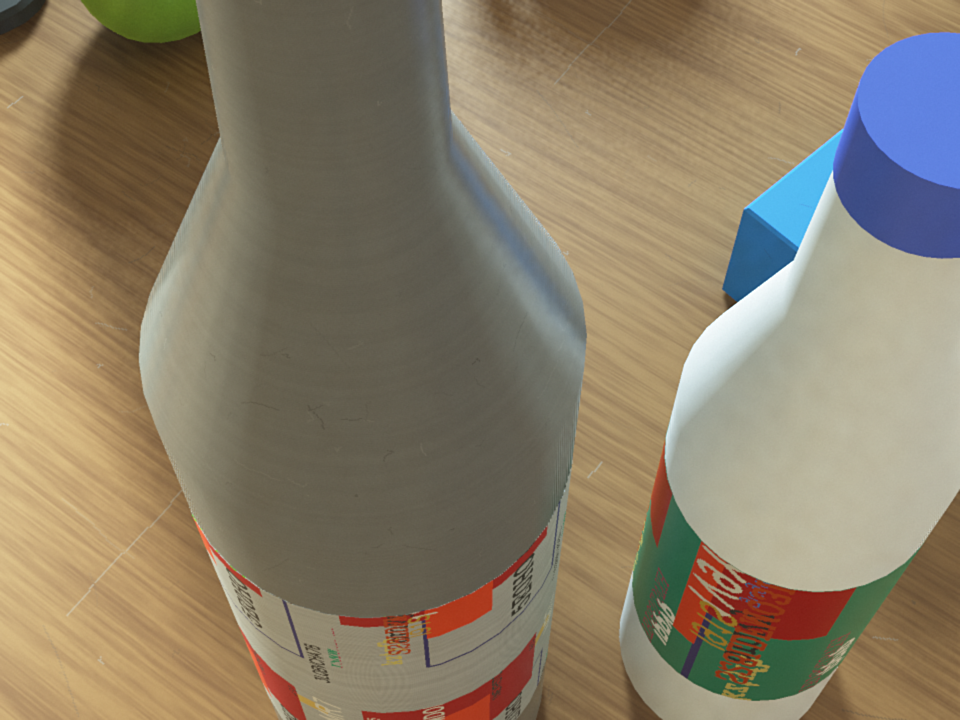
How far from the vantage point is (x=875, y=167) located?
206 mm

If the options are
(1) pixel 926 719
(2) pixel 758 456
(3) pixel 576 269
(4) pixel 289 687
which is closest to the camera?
(2) pixel 758 456

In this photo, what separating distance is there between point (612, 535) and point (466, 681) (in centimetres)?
13.4

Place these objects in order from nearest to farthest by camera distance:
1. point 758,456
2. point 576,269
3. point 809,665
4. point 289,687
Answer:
point 758,456
point 289,687
point 809,665
point 576,269

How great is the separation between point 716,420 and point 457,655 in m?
0.07

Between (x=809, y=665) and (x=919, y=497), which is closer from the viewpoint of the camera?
(x=919, y=497)

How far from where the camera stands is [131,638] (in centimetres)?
40.6

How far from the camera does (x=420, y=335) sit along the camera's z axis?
0.660 ft

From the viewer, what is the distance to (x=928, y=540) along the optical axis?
0.42 m

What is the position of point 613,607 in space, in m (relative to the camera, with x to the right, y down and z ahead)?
(0.039, 0.072, 0.411)

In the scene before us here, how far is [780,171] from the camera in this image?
1.615ft

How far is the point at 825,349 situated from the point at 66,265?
0.30 meters

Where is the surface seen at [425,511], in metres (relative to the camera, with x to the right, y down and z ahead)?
(-0.009, 0.024, 0.220)

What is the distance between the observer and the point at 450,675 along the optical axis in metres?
0.29

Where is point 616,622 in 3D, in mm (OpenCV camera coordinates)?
(40, 76, 408)

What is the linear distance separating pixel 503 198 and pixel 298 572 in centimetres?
7.4

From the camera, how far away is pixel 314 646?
271 millimetres

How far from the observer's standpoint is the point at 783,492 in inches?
10.49

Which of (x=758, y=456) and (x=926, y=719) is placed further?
(x=926, y=719)

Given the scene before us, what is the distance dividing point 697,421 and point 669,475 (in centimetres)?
2.7

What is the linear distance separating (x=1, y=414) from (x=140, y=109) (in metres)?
0.13

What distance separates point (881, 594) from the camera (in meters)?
0.31
